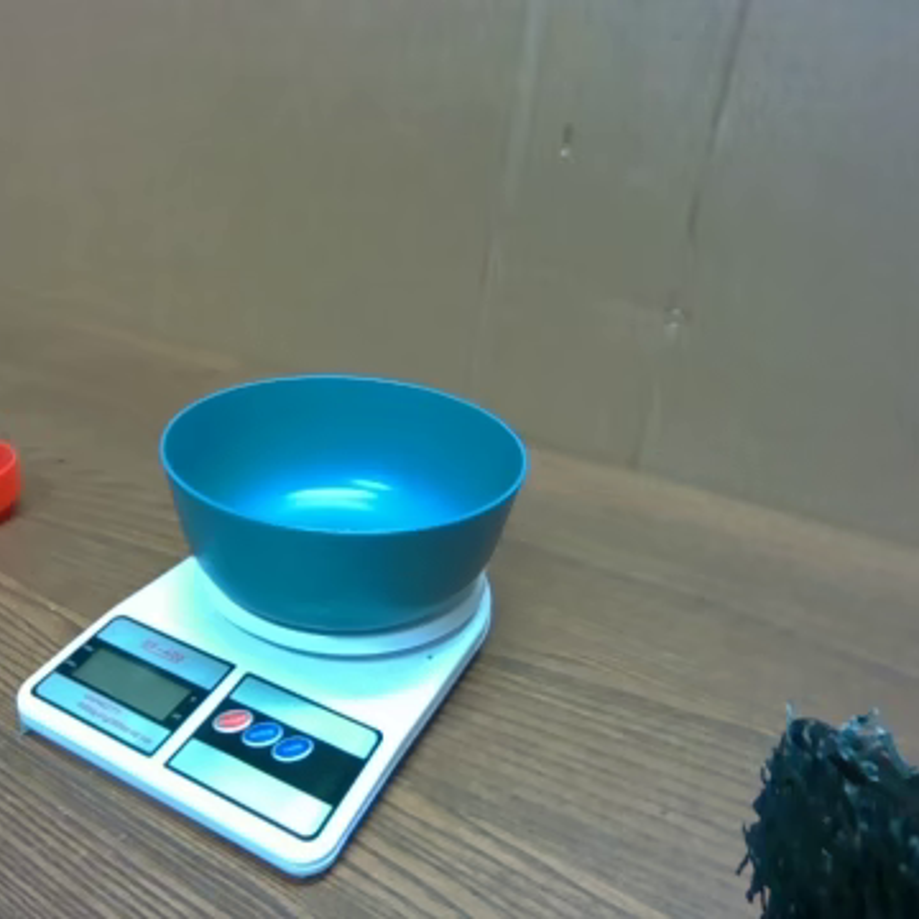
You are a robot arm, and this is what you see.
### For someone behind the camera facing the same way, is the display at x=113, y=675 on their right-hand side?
no

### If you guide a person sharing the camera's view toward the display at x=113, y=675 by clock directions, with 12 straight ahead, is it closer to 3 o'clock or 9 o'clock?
9 o'clock

